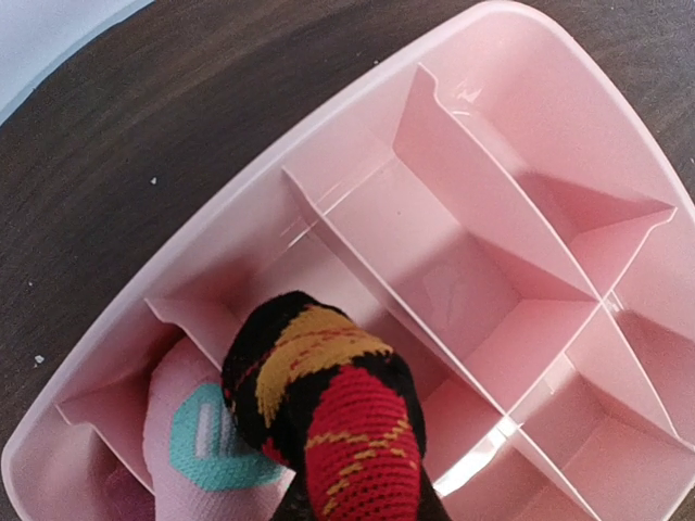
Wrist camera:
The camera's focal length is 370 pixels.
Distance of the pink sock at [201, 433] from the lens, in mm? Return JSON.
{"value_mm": 99}
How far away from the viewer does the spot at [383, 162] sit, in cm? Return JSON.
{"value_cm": 18.3}
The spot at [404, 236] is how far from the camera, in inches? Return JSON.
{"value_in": 7.4}
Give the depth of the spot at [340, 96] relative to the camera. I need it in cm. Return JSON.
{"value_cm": 10.2}
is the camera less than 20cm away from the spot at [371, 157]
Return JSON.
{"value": true}
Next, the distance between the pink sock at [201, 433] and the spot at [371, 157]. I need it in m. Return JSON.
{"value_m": 0.138}
